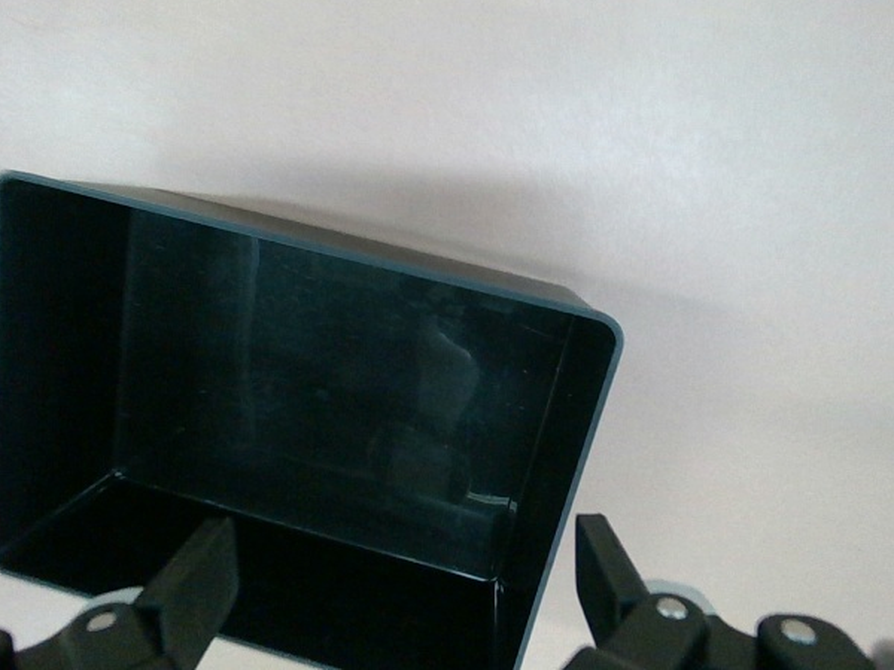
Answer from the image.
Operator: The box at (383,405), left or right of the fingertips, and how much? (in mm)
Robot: 29 left
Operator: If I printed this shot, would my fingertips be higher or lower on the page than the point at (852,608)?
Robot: higher
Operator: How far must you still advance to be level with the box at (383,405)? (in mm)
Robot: 232
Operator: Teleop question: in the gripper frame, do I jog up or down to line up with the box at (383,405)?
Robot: down
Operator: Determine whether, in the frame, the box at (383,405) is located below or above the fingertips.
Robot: above
